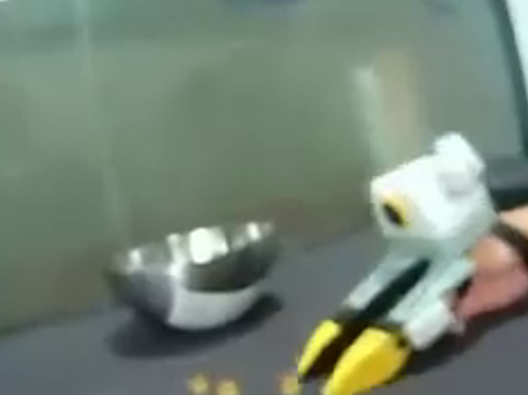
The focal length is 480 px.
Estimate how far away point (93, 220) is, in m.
0.745
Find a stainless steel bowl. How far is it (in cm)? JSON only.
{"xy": [195, 281], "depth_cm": 43.7}
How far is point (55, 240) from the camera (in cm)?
70.3
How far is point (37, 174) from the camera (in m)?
0.684
